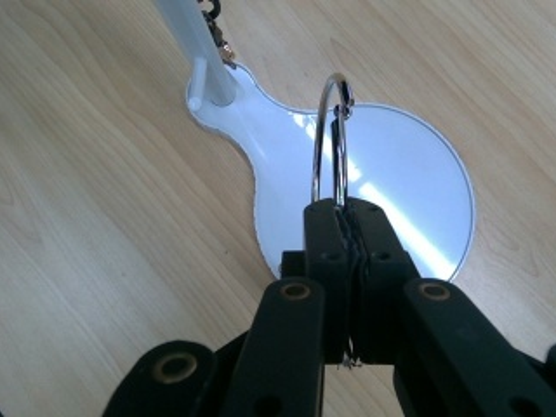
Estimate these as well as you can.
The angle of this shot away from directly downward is 8°.
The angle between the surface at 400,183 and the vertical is 90°.
